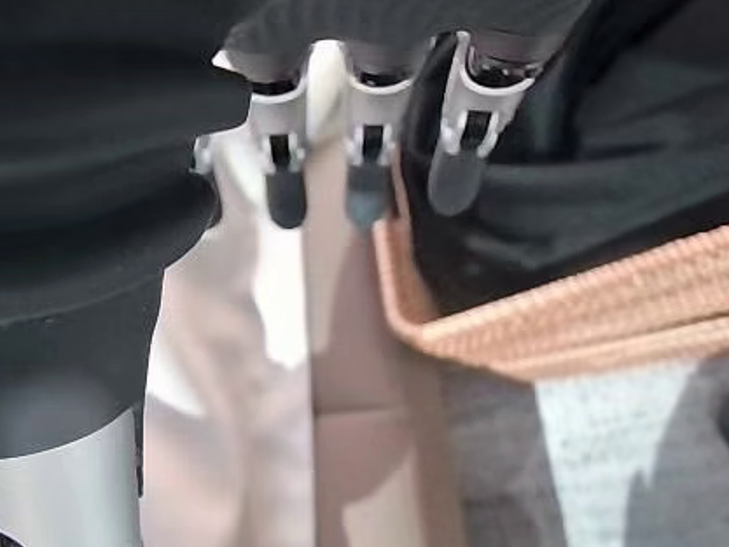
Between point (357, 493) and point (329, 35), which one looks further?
point (357, 493)

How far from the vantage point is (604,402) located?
50.1 centimetres

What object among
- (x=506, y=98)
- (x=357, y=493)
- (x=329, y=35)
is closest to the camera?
(x=329, y=35)

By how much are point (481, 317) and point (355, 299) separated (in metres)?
0.098

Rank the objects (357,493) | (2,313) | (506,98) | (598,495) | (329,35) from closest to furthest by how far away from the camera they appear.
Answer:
(2,313), (329,35), (506,98), (357,493), (598,495)

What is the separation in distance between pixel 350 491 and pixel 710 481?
30.3 cm

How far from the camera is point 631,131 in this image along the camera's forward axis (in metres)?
0.343

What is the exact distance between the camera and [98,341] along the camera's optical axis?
0.188ft

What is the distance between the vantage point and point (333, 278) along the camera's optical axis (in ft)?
1.291

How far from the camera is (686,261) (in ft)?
0.921

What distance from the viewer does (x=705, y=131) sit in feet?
1.086

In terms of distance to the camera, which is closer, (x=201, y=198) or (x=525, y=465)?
(x=201, y=198)

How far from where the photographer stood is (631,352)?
43.7 centimetres

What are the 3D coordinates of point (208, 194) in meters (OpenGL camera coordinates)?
(-0.019, 0.010, -0.068)

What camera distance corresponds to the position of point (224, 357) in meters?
0.349

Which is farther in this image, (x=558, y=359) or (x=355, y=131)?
(x=558, y=359)

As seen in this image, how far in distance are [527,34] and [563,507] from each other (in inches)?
18.56

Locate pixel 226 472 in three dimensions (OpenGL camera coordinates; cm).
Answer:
(-8.4, -12.3, -31.8)

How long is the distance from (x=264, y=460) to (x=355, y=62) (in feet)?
0.916

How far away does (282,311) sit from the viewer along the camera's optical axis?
38.1 centimetres

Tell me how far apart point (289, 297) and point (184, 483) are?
0.147 meters

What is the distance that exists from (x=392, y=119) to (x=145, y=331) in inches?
3.97

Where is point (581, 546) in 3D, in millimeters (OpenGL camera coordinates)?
(185, -235, -472)
